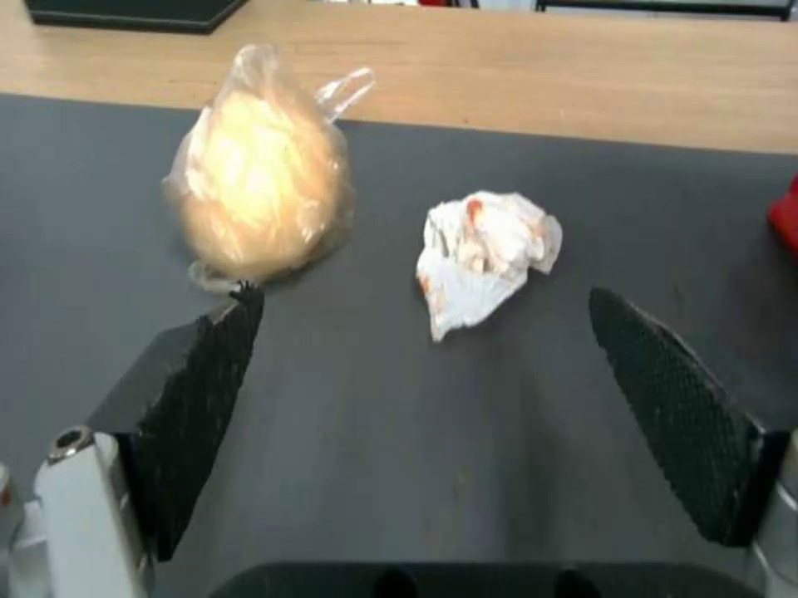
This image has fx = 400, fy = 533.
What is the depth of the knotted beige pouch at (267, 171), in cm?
18.3
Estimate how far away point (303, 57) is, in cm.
39.5
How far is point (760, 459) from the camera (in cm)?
7.1
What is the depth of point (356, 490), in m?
0.14
